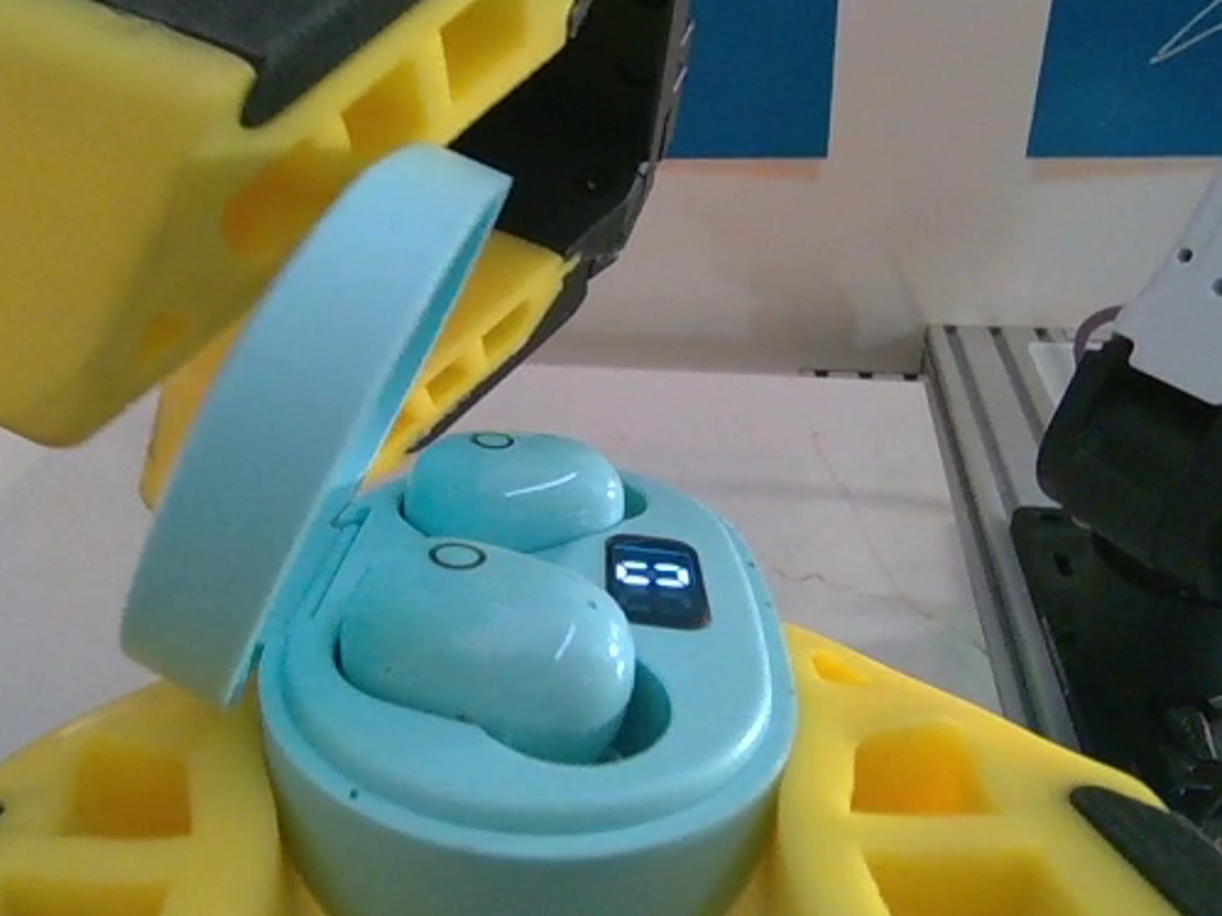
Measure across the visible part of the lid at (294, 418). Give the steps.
True size ≈ 3.9 cm
Opposite edges: (160, 671), (437, 150)
Size in pixels = √((437 − 160)² + (671 − 150)²) = 590 px
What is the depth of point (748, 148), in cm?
65.7
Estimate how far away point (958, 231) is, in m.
0.653
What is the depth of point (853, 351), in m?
0.712
